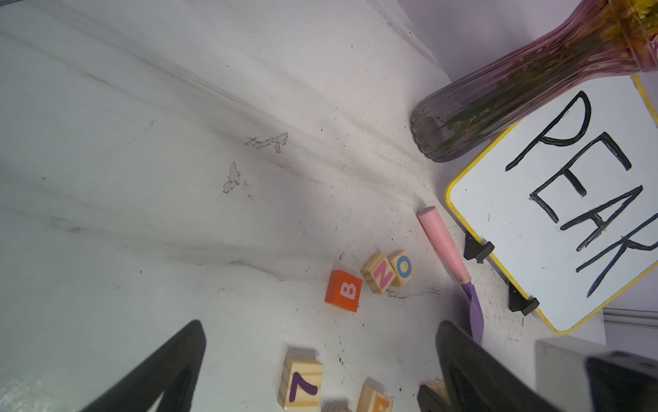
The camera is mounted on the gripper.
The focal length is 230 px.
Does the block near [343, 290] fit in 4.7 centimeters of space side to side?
yes

